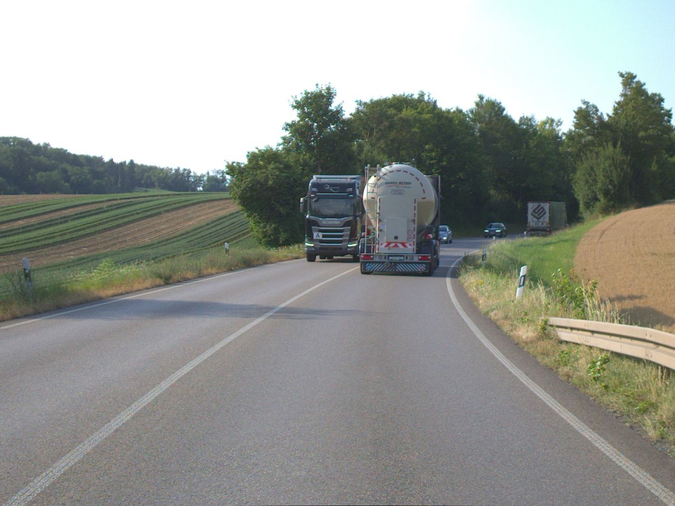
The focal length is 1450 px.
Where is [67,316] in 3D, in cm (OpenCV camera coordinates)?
(-461, 109, 2475)

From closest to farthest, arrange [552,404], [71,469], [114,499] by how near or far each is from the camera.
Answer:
[114,499], [71,469], [552,404]

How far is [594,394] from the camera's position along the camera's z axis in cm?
1418

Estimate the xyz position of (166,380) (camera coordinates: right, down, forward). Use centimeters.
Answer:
(-172, 128, 1464)

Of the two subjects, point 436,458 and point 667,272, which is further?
point 667,272

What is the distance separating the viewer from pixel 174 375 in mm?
15293

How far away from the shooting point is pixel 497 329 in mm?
23115

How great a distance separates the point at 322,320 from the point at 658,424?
13131 millimetres

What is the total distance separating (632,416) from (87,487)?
566cm

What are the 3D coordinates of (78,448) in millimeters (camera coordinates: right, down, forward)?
(-1803, 1348, 10072)

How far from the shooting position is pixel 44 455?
970 centimetres

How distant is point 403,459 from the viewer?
977cm

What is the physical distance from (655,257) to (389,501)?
6796 cm

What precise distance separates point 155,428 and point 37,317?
14.2 m

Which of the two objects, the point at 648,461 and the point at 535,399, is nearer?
the point at 648,461

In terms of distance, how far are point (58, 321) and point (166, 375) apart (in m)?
9.09

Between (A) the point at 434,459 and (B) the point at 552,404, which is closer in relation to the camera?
(A) the point at 434,459

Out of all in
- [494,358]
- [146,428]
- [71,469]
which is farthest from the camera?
[494,358]

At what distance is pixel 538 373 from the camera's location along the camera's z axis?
16.1 meters

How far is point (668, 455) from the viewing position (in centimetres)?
1027

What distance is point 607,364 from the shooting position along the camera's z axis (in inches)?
600

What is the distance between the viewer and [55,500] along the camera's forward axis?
815 cm

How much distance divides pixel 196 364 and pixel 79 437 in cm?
568
